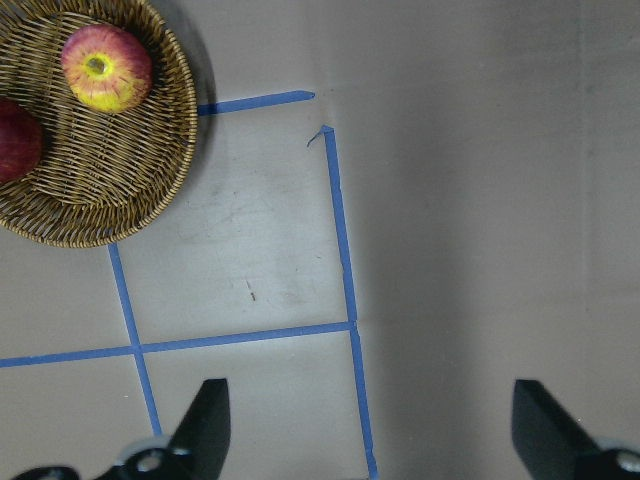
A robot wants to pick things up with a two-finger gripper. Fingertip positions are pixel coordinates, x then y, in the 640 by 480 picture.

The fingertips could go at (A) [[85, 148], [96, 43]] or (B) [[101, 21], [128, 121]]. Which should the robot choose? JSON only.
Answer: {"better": "B", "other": "finger_hits_object"}

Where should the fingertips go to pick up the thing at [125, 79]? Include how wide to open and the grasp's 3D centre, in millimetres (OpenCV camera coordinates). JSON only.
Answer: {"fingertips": [[110, 124], [125, 17]], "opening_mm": 90, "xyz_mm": [-181, -144, 400]}

